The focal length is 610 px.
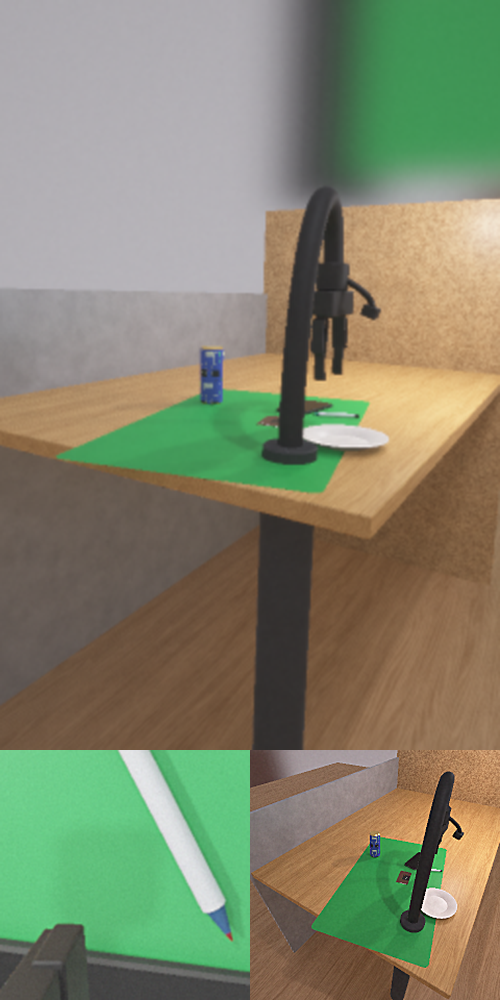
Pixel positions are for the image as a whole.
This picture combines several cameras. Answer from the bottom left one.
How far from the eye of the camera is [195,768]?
0.711ft

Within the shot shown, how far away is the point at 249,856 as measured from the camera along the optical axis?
226mm

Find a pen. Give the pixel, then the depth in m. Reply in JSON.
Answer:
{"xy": [165, 810], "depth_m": 0.215}

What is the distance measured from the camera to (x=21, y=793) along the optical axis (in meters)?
0.232

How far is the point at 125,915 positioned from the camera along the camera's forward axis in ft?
0.799

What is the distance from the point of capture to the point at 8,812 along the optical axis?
9.28 inches

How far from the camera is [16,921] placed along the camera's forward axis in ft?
0.828
